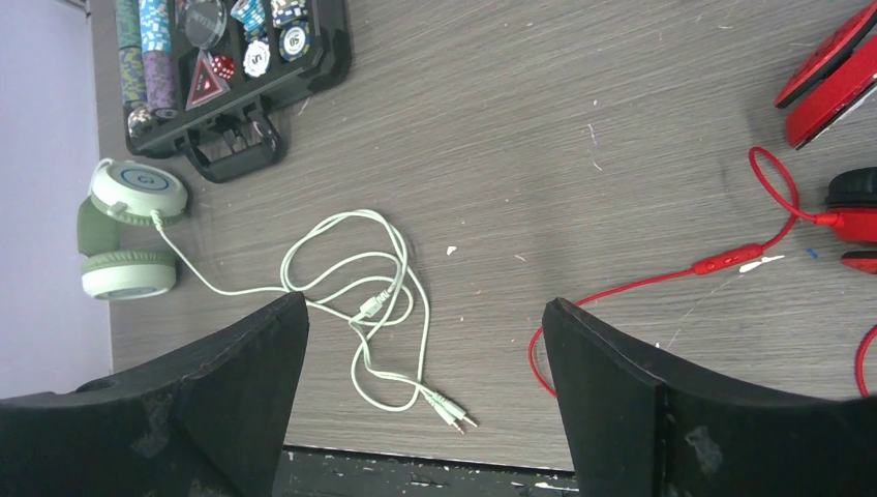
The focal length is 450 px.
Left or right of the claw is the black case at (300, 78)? left
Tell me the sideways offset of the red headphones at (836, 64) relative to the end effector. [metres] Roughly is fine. right: 0.22
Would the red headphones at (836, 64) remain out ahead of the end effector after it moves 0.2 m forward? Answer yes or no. No
